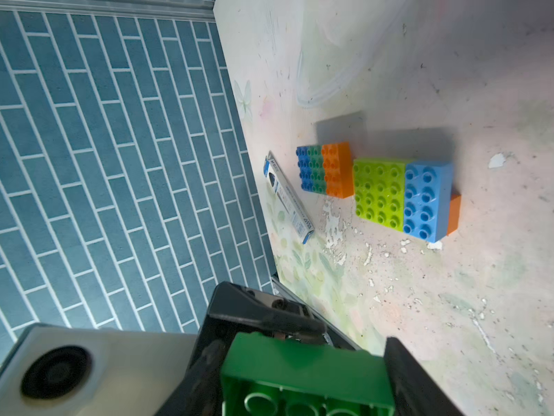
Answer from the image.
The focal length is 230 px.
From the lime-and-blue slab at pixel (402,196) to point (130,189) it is 24.6 in.
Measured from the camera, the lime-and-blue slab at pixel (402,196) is 8.2 in away.
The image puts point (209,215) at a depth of 27.7 in.
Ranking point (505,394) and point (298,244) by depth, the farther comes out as point (298,244).
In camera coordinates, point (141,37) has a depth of 23.8 in.
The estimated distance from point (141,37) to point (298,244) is 23.4 in.
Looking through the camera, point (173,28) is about 24.8 in away.
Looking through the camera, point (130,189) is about 24.2 in away.
